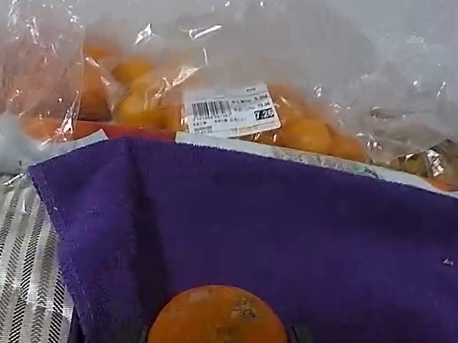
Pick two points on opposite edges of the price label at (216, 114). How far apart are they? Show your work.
Real size ≈ 6.0 cm
Edges: (181, 118), (275, 108)
Size in the image = √((275 − 181)² + (118 − 108)²) = 95 px
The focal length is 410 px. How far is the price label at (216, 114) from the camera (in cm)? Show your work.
Distance = focal length × real size ÷ size in the image = 410 × 6.0 ÷ 95 = 25.9 cm
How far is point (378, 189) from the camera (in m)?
0.215
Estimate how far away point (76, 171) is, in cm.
16.4
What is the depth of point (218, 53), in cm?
24.9
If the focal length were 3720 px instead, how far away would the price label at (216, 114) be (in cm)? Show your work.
Distance = focal length × real size ÷ size in the image = 3720 × 6.0 ÷ 95 = 234.9 cm
